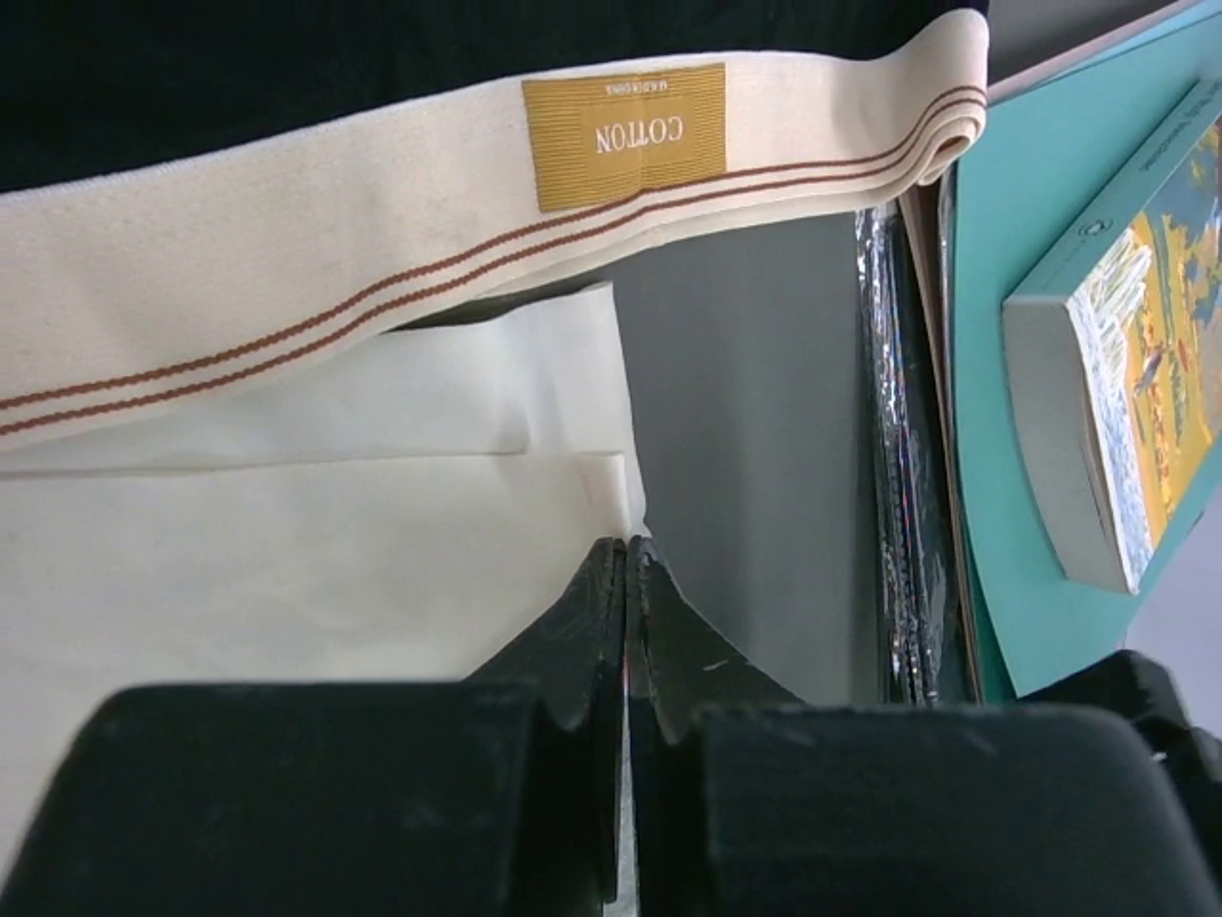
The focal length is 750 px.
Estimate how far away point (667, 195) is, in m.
0.17
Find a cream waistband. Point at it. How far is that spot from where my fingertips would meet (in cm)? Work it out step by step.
Where the fingertips would meet: at (625, 556), depth ≈ 14.9 cm
Cream waistband: at (163, 285), depth ≈ 9.8 cm
Forward = object depth - fingertip depth = 9.8 - 14.9 = -5.1 cm
Right of the fingertips ≈ -6.2 cm
Down from the fingertips ≈ -4.2 cm
Straight-line distance = √(forward² + right² + down²) = √((-5.1)² + (-6.2)² + (-4.2)²) = 9.1 cm
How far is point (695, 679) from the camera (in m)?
0.08
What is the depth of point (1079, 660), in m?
0.32
